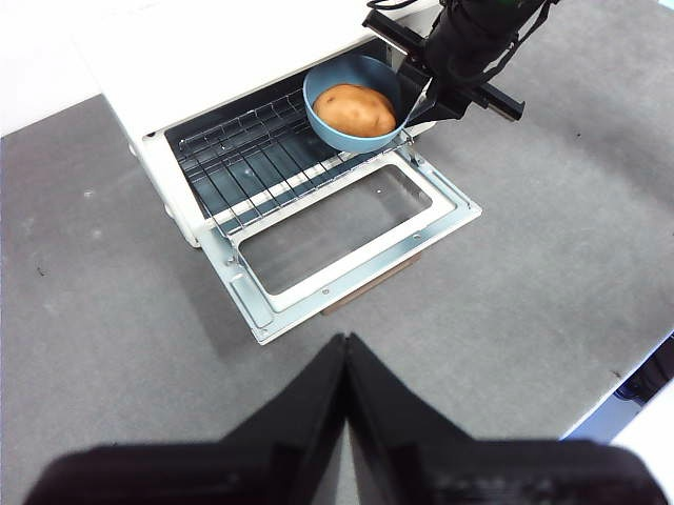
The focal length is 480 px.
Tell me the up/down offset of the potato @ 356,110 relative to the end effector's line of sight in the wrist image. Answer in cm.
up by 3.5

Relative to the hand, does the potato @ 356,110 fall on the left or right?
right

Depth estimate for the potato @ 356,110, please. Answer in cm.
50.4

